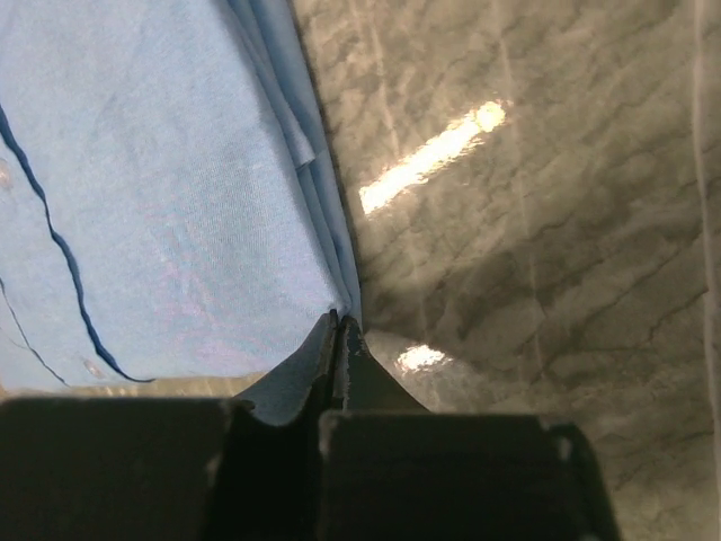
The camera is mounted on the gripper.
The distance from the camera to point 35,131 is 171 mm.
Of point 558,277 and point 285,374, the more remote from the camera is point 558,277.
In this image, the depth of point 679,437 is roughly 120 mm.
The scene depth at point 701,41 is 93 mm.
Depth comparison of point 143,380 and point 581,342: the farther is point 143,380.
As the crow flies, point 581,342 to point 679,437 is 36 mm.
